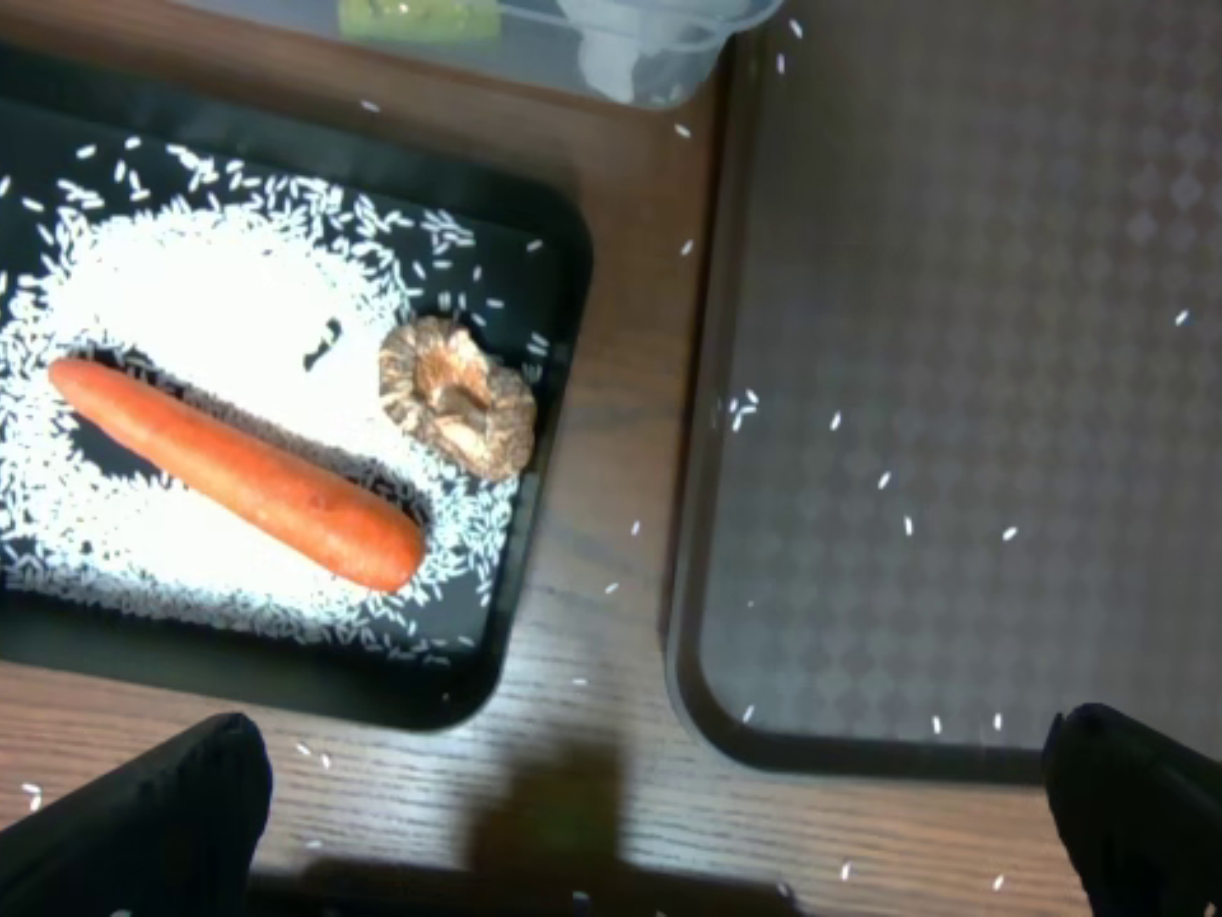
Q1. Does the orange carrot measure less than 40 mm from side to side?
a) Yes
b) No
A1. a) Yes

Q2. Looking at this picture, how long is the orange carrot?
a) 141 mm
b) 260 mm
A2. a) 141 mm

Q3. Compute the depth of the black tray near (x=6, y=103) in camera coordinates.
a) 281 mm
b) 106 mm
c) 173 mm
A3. a) 281 mm

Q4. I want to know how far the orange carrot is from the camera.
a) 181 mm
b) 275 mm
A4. b) 275 mm

